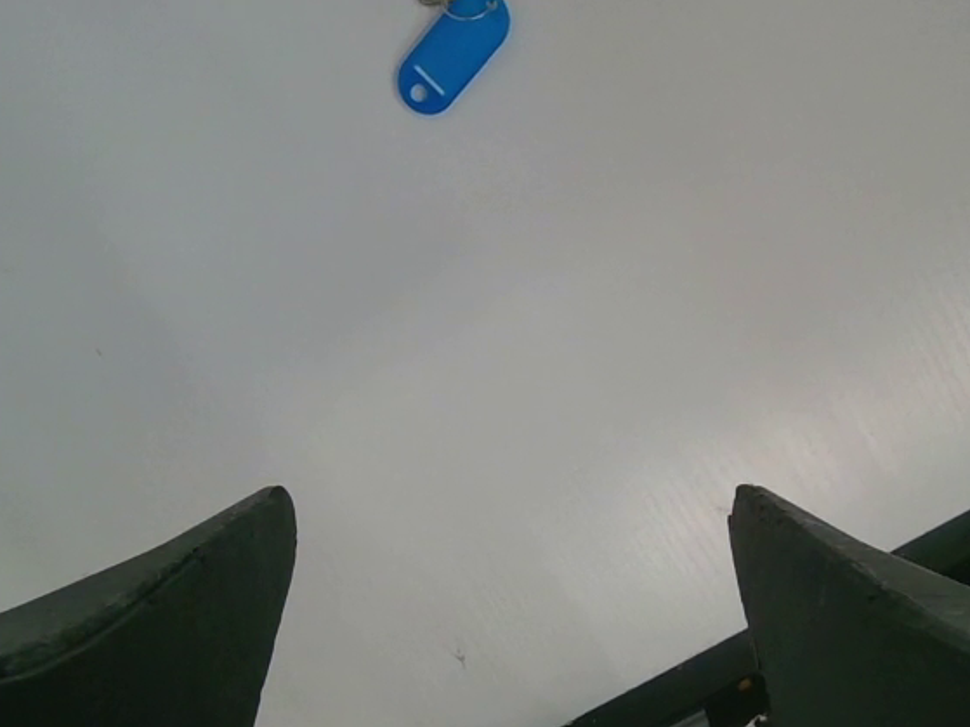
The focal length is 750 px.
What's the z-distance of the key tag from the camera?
It's about 25.9 centimeters away.

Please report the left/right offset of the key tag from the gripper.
1.6 centimeters to the left to line up with the key tag.

